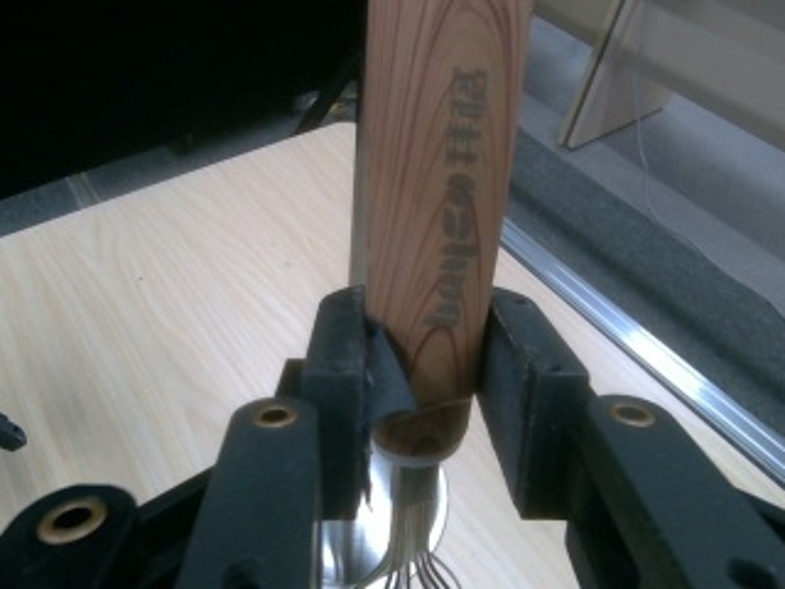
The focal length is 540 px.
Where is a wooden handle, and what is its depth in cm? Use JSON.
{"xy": [445, 158], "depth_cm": 7.9}
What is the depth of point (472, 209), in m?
0.082
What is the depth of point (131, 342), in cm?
46.7
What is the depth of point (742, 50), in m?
1.234
